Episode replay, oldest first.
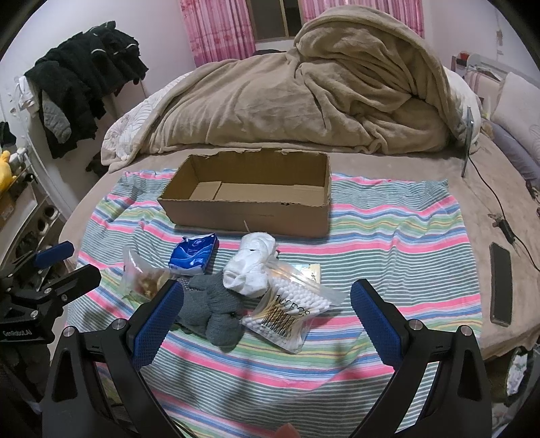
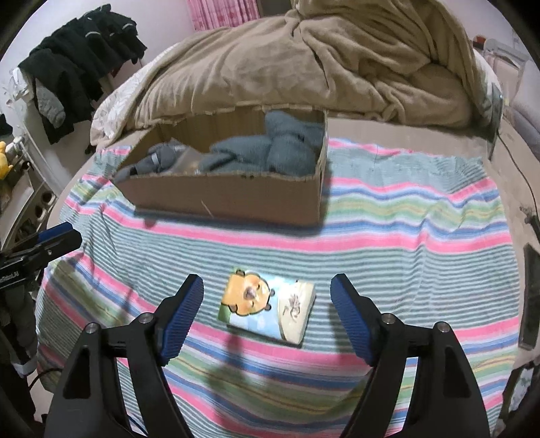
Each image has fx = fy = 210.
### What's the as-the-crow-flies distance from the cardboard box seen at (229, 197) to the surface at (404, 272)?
16.1 cm.

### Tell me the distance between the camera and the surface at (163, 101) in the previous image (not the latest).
58.3 cm.

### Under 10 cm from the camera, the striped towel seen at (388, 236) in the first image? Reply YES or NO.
NO.

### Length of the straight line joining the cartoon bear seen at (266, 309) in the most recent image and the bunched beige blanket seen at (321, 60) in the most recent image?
42.8 cm.

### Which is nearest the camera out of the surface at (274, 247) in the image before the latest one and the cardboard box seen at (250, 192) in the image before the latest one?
The surface at (274, 247) in the image before the latest one.

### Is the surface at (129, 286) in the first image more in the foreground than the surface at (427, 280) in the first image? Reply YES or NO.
NO.

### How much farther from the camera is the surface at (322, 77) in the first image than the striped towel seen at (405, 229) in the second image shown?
25.0 cm.

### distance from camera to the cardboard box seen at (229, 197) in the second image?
18.0 cm.

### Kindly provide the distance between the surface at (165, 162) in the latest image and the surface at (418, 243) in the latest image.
27.3 cm.

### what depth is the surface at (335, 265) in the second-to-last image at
25.0 cm.

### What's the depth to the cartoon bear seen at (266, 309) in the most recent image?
13.5 cm.

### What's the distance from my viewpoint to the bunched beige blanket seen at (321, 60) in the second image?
30.9 cm.

